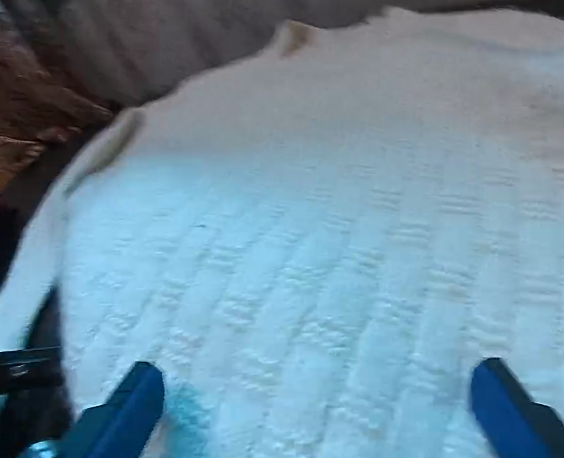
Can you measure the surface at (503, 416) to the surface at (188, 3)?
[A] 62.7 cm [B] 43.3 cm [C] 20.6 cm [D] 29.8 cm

A

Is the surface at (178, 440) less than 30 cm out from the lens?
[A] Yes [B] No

A

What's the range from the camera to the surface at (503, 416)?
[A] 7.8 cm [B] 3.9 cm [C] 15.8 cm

A

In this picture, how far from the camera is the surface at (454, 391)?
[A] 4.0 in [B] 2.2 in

A

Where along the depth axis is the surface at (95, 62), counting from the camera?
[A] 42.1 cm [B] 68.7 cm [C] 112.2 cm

B

